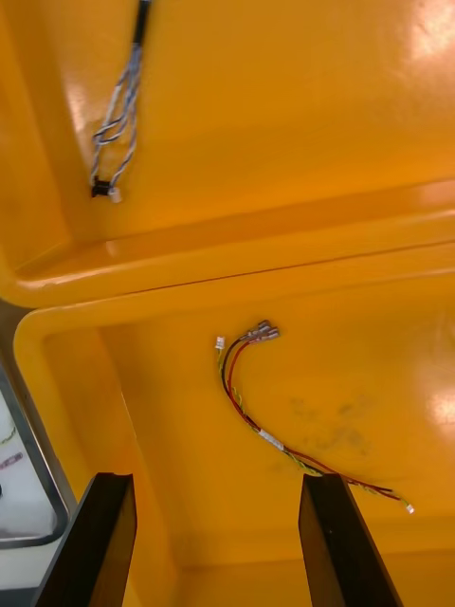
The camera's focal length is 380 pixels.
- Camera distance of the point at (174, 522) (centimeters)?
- 32.3 centimeters
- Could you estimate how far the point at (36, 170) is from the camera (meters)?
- 0.215 meters
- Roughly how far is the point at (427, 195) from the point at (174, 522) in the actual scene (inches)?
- 12.4 inches
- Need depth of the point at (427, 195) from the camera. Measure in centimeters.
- 19.2 centimeters
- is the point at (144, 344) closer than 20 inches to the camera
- yep
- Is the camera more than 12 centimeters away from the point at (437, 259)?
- yep
